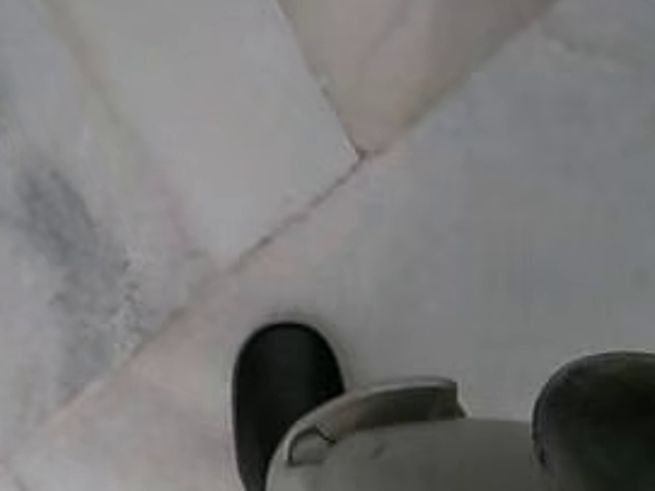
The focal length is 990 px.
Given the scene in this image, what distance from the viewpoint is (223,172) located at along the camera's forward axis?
1.992ft

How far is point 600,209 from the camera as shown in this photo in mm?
627

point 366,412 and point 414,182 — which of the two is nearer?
point 366,412

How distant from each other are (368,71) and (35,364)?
0.274 meters

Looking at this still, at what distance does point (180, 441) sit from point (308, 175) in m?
0.183

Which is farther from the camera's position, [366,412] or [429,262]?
[429,262]

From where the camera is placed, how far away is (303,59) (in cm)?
61.3

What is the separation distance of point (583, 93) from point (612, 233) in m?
0.086

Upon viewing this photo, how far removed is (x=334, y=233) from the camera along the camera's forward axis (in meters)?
0.612

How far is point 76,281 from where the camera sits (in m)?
0.598

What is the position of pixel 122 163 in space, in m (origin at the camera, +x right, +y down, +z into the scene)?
(-0.127, -0.051, 0.602)

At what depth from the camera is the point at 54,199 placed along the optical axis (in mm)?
598

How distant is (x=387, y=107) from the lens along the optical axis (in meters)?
0.617

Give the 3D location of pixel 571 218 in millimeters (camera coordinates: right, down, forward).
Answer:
(145, -14, 626)

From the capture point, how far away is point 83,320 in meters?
0.599

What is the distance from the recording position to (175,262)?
60.4cm

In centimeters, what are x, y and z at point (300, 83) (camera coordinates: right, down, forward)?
(-1.8, -9.8, 61.2)

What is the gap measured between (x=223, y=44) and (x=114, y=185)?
0.354 ft

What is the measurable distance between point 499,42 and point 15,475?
401mm
